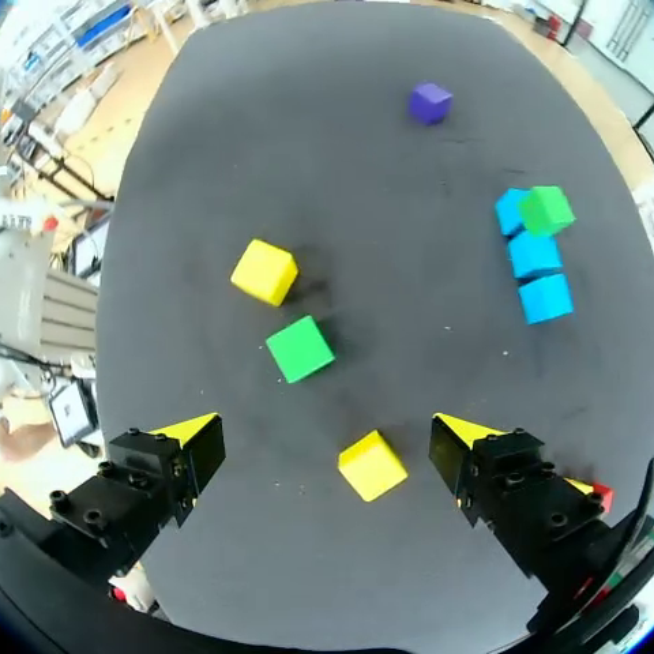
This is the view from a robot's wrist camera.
The real-world width of the green cube at (x=299, y=348) is close to 3 cm.
The distance from the camera to the yellow cube at (x=266, y=271) is 17 cm.
From the yellow cube at (x=266, y=271) to the green cube at (x=299, y=348) it is 5 cm.
Between the purple cube at (x=429, y=101) and the green cube at (x=299, y=348), the one lying at greater depth is the purple cube.
